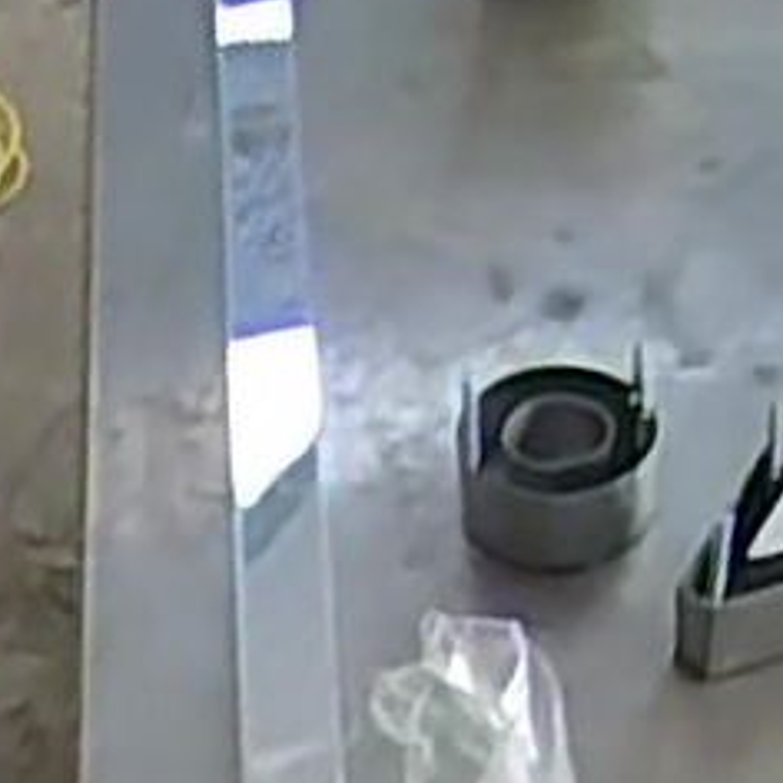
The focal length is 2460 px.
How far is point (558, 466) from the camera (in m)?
0.661
